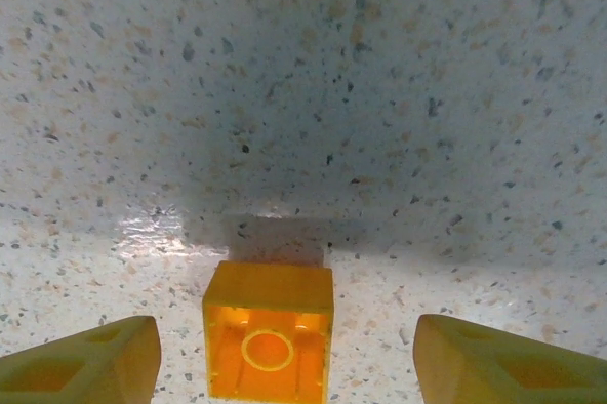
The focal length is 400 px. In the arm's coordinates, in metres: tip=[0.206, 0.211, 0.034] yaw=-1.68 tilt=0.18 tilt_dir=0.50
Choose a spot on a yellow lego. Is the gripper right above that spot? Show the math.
Yellow lego: pixel (270, 347)
Spot straight below the gripper: (288, 322)
Offset right in the picture ≈ -0.005 m
Offset up in the picture ≈ -0.010 m
Picture right, in the arm's axes = (cos(yaw), sin(yaw)) = (cos(-1.68), sin(-1.68)) = (-0.109, -0.994)
Picture up, in the arm's axes = (-sin(yaw), cos(yaw)) = (0.994, -0.109)
Move = offset right × picture right + offset up × picture up = -0.005 × (-0.109, -0.994) + (-0.010) × (0.994, -0.109) = (-0.009, 0.006) m
Goal = tip + move = (0.206, 0.211) + (-0.009, 0.006) = (0.197, 0.217) m
Length of the move = √((-0.009)² + 0.006²) = 0.011 m
Lined up (within 0.02 m)? 0.011 < 0.02, so yes
